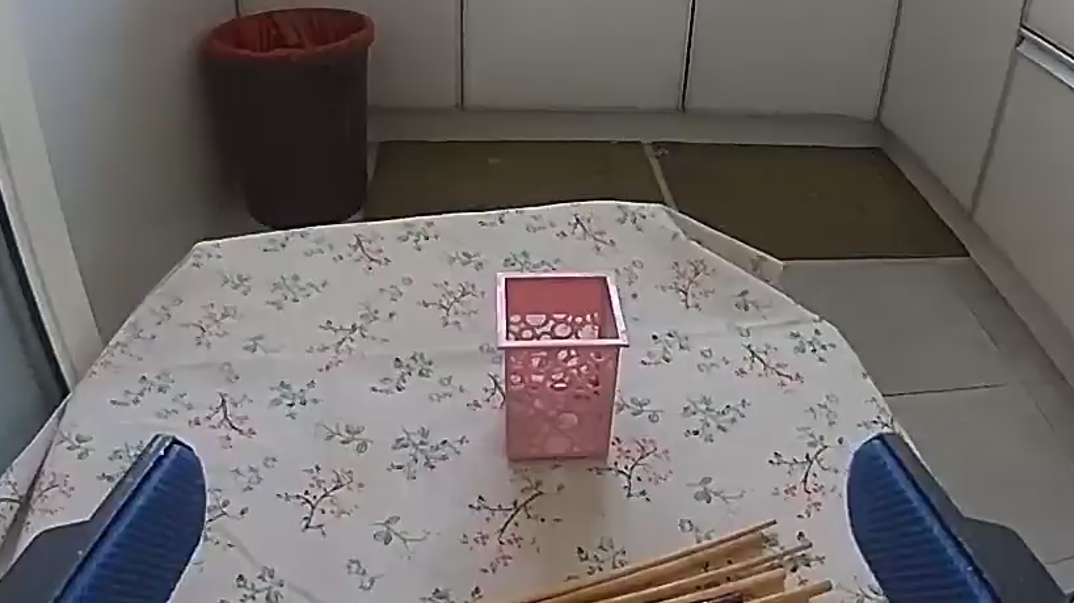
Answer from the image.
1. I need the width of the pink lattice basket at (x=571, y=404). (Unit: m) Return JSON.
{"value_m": 0.068}
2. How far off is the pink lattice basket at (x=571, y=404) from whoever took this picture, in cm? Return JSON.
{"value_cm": 49.3}
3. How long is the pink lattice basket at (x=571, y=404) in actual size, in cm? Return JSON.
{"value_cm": 12.0}
